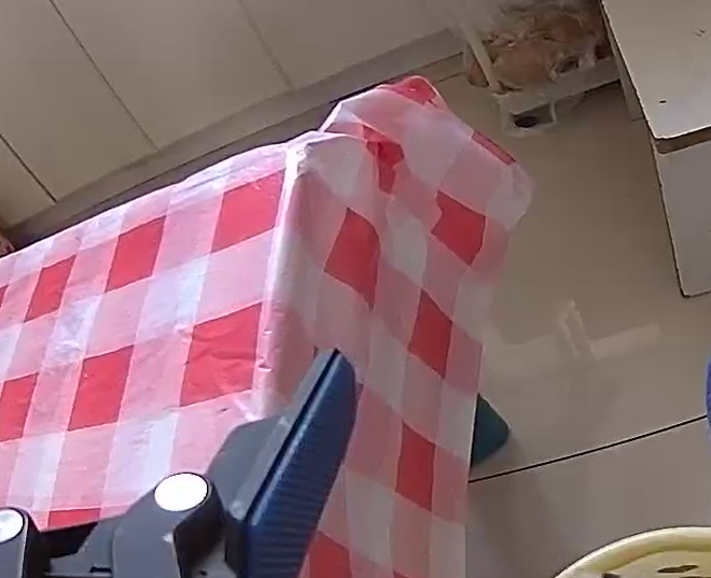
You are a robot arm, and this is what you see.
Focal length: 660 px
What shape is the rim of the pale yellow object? round, curved
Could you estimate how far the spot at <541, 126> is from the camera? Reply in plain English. The camera is 99.1 centimeters from the spot at <541, 126>.
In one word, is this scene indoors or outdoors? indoors
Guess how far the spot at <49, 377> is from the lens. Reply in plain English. Its depth is about 45.9 centimeters.
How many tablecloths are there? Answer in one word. one
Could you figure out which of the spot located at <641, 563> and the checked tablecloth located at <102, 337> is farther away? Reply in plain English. The checked tablecloth lies farther out.
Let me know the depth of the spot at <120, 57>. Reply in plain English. I'd say 125.8 centimeters.
